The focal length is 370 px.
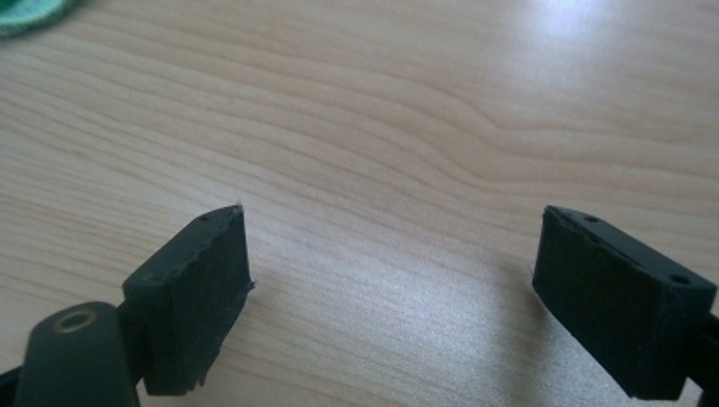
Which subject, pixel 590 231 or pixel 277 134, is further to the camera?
pixel 277 134

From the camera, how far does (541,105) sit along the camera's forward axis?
142mm

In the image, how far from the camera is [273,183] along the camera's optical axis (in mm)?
126

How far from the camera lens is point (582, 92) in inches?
5.73

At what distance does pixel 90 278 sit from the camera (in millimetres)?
110

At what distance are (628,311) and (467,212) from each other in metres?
0.058

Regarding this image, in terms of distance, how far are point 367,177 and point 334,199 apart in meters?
0.014

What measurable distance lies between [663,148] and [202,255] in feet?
0.506

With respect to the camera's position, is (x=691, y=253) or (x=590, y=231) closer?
(x=590, y=231)

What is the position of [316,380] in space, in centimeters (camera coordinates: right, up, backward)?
(-1.1, -4.5, -9.4)

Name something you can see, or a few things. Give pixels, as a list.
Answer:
- cloth (24, 16)

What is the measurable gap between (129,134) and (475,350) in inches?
5.57

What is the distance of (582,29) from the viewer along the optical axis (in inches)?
6.54

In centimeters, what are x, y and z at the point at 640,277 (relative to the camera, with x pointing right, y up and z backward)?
(4.8, -1.2, -6.2)

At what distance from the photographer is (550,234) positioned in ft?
0.278

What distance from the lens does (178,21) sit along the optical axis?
176 millimetres

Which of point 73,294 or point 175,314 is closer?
point 175,314

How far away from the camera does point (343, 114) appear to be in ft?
0.466
